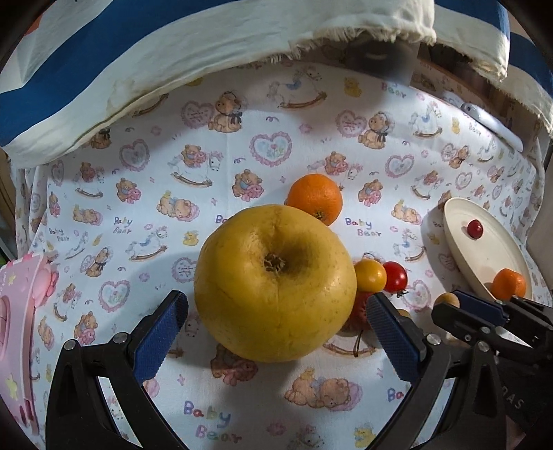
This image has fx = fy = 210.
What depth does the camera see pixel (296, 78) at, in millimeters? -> I'd say 137 millimeters.
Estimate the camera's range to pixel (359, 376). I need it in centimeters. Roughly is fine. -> Around 11 centimeters.
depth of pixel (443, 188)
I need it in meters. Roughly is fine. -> Its depth is about 0.21 meters.
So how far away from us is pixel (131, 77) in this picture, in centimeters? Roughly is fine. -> 8 centimeters or so.
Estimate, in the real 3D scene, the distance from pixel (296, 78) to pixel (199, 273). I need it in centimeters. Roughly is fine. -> approx 16 centimeters
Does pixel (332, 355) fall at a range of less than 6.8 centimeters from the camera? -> No.
